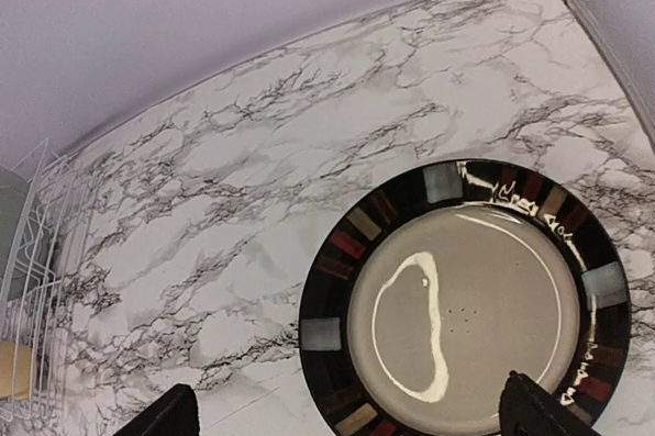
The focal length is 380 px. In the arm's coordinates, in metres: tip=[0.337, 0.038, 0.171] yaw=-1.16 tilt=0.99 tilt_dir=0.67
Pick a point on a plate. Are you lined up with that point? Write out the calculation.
Plate: pixel (469, 272)
Spot straight below the gripper: (432, 400)
Gap right in the image ≈ 0.033 m
Gap up in the image ≈ 0.083 m
Image right, in the arm's axes = (cos(yaw), sin(yaw)) = (cos(-1.16), sin(-1.16)) = (0.399, -0.917)
Image up, in the arm's axes = (-sin(yaw), cos(yaw)) = (0.917, 0.399)
Move = gap right · image right + gap up · image up = 0.033 · (0.399, -0.917) + 0.083 · (0.917, 0.399) = (0.089, 0.003) m
Goal = tip + move = (0.337, 0.038) + (0.089, 0.003) = (0.426, 0.041) m
Length of the move = √(0.089² + 0.003²) = 0.089 m
Lined up (within 0.02 m)? 0.089 ≥ 0.02, so no
